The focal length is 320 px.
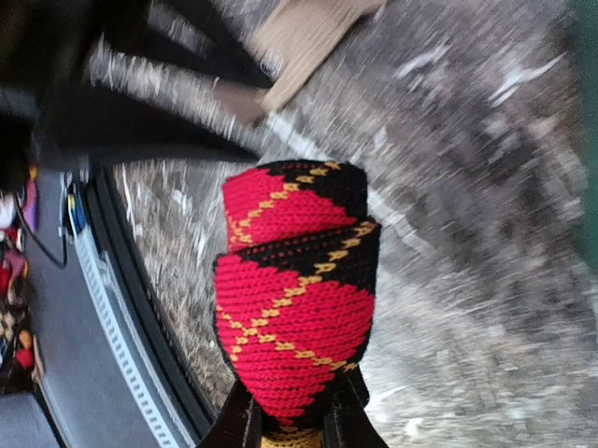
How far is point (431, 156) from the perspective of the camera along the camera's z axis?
196mm

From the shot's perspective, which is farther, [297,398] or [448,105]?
[448,105]

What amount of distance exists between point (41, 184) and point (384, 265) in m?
0.577

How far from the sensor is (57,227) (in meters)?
0.413

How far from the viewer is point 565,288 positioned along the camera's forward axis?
0.152 meters

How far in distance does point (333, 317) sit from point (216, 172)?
0.232 meters

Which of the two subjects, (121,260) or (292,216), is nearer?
(292,216)

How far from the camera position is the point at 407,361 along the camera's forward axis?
0.653 feet

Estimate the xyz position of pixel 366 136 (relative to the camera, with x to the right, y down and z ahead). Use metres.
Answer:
(0.054, -0.061, 0.216)

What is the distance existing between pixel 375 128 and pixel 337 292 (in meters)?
0.178

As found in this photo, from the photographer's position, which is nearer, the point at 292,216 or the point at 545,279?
the point at 292,216

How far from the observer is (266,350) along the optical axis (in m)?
0.062

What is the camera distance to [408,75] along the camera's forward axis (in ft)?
0.662

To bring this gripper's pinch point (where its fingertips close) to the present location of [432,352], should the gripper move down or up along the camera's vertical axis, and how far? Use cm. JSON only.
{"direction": "down", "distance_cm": 3.6}

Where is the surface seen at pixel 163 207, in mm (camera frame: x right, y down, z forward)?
(-127, -16, 303)

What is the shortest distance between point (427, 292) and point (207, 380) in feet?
0.707

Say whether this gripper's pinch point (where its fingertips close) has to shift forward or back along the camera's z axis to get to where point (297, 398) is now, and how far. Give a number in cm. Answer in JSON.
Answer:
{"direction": "back", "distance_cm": 3.3}

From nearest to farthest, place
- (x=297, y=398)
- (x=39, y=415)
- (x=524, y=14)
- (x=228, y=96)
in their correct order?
(x=297, y=398), (x=524, y=14), (x=228, y=96), (x=39, y=415)

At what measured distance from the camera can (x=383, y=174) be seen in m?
0.211

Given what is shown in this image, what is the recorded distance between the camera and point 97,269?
35.4 centimetres

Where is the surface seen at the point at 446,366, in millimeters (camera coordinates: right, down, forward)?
(107, 98, 187)

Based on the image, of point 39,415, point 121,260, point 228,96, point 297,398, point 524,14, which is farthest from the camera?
point 39,415

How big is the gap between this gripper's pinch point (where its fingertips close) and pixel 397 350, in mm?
137

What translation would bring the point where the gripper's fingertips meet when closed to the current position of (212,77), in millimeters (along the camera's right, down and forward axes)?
(-32, -112, 26)

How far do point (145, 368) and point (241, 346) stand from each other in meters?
0.323

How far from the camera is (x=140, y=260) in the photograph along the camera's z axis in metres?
0.319

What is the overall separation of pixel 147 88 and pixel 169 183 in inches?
5.10
